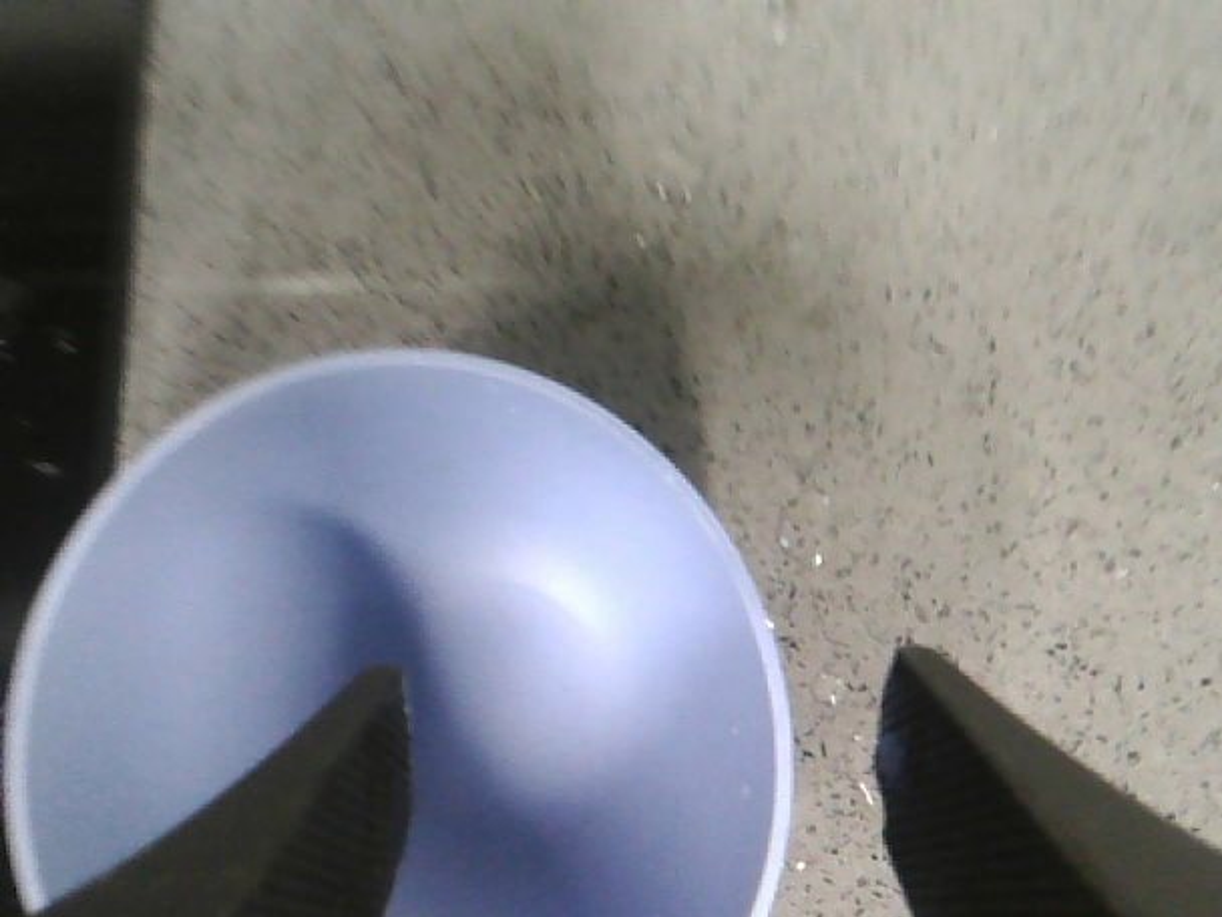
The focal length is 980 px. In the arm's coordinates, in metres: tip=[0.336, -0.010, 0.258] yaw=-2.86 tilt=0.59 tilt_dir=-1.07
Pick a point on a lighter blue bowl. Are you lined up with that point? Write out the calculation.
Lighter blue bowl: at (439, 513)
Where the gripper would land: (718, 703)
Error right in the image ≈ -0.068 m
Error up in the image ≈ 0.046 m
Image right, in the arm's axes = (cos(yaw), sin(yaw)) = (cos(-2.86), sin(-2.86)) = (-0.961, -0.278)
Image up, in the arm's axes = (-sin(yaw), cos(yaw)) = (0.278, -0.961)
Move = error right · image right + error up · image up = -0.068 · (-0.961, -0.278) + 0.046 · (0.278, -0.961) = (0.078, -0.025) m
New position = tip + move = (0.336, -0.010) + (0.078, -0.025) = (0.414, -0.035) m
Distance to move = √(0.078² + (-0.025)²) = 0.082 m
Lined up (within 0.02 m)? 0.082 ≥ 0.02, so no
